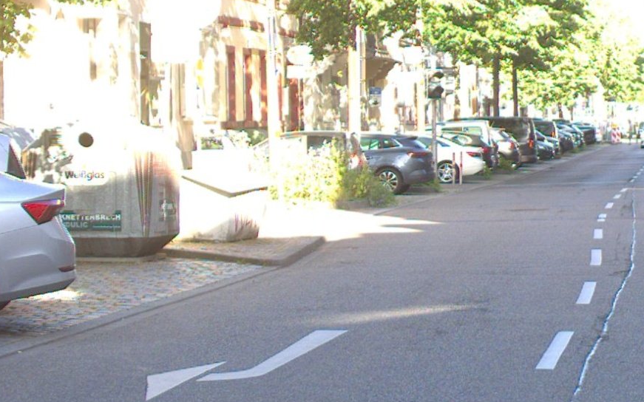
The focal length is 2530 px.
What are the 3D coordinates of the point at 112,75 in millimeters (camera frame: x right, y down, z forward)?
(-4447, -2639, 53962)

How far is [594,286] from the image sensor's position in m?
24.5

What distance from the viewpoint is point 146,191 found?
1120 inches

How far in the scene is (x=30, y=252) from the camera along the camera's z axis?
59.9ft

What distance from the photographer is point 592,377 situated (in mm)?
15838

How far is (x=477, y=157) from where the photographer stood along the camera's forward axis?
66.1 m

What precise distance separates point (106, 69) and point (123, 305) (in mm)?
32235

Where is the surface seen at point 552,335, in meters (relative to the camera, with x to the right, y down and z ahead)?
(1.71, 0.99, 18.72)

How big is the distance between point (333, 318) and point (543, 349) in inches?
123

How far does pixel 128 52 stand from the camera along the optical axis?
2217 inches

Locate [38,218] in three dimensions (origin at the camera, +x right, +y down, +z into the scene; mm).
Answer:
(-2041, 126, 18360)

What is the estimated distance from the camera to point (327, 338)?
18637mm

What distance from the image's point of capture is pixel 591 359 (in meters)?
16.8

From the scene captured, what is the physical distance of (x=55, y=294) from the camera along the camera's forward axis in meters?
18.4
